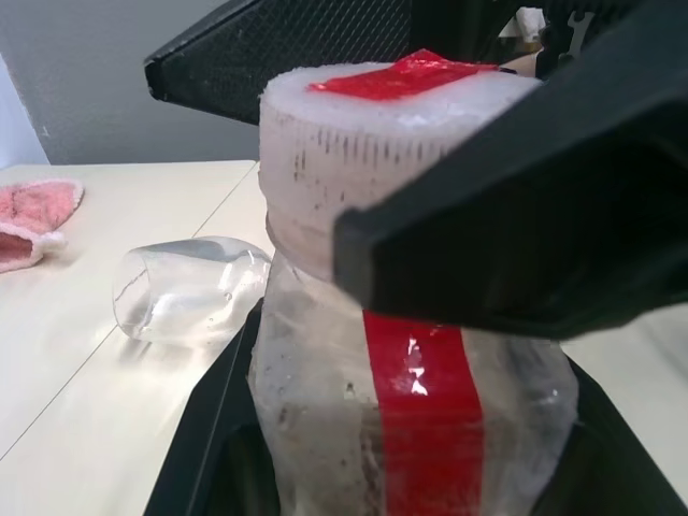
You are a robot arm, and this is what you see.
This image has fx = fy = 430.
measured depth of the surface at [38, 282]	0.367 m
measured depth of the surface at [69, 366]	0.274 m
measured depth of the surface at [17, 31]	0.622 m
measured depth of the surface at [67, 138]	0.707 m
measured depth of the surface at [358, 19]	0.080 m
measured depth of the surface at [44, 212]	0.468 m
